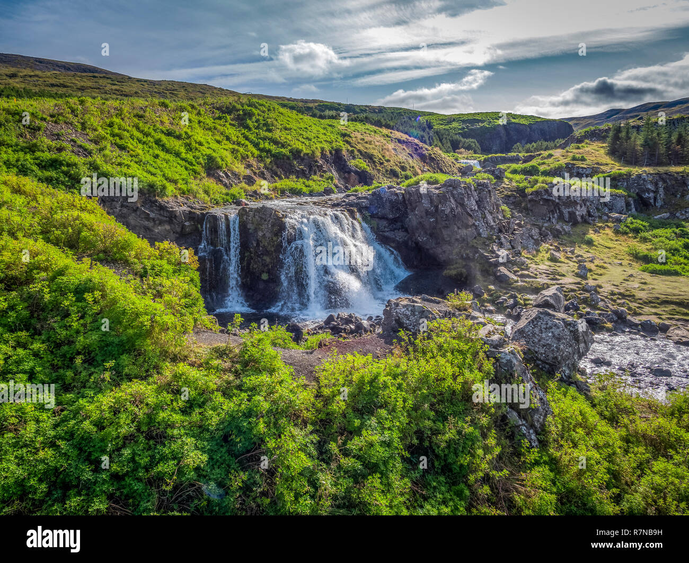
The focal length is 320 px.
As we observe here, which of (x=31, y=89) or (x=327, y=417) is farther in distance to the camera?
(x=31, y=89)

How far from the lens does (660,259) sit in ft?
91.9

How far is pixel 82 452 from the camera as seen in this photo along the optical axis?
216 inches

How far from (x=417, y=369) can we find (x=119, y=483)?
22.1 feet

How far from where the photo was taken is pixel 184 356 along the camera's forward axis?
27.7 ft

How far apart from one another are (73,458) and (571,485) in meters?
9.99

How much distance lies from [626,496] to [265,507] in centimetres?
776

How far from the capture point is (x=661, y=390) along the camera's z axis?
14.2 meters

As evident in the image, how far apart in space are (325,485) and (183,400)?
343 centimetres

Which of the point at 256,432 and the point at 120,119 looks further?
the point at 120,119

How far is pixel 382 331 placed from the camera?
565 inches

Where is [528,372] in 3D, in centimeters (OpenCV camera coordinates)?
(564, 279, 988)

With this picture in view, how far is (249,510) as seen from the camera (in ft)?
18.7

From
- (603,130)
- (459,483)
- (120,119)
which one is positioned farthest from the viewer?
(603,130)

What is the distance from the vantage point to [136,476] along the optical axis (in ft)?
18.0

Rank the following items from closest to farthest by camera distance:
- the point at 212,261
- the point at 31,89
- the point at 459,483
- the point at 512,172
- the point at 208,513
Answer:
the point at 208,513
the point at 459,483
the point at 212,261
the point at 31,89
the point at 512,172

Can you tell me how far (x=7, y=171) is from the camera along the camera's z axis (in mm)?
17141

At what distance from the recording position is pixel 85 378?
22.2 feet

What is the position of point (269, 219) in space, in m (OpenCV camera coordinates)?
(-5.44, -4.54, 23.44)

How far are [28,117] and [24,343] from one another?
74.1 feet

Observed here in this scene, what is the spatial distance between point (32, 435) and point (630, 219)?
4995 centimetres

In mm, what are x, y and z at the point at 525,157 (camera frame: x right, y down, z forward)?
(41175, -28334, 73438)

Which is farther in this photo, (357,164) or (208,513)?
(357,164)
